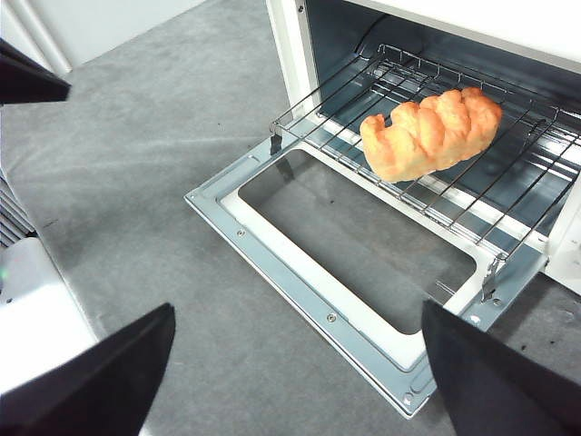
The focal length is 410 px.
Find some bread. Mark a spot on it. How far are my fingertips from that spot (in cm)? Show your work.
Where the fingertips would meet: pixel (300, 314), depth ≈ 12.3 cm
Bread: pixel (434, 133), depth ≈ 30.6 cm
Forward = object depth - fingertip depth = 30.6 - 12.3 = 18.3 cm
Right of the fingertips ≈ 10.1 cm
Down from the fingertips ≈ -9.1 cm
Straight-line distance = √(forward² + right² + down²) = √(18.3² + 10.1² + (-9.1)²) = 22.8 cm
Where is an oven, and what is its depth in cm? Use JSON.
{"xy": [354, 247], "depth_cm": 39.6}
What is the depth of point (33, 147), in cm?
59.1
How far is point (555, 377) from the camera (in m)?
0.080
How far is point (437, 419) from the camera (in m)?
0.296
